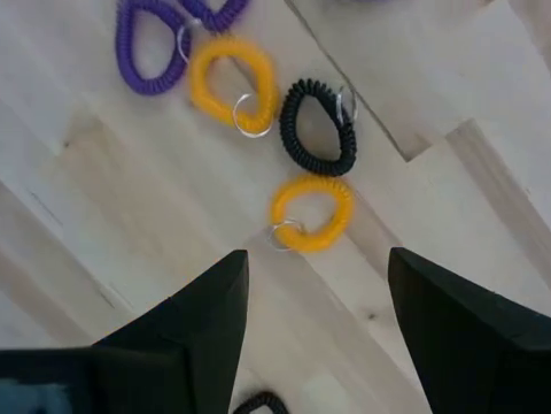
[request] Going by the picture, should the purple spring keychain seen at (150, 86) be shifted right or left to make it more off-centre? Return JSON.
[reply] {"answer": "left"}
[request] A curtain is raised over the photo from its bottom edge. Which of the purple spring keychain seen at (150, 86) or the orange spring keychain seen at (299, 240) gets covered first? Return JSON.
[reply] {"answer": "the orange spring keychain"}
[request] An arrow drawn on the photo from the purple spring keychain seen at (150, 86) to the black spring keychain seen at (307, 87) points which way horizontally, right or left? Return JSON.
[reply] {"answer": "right"}
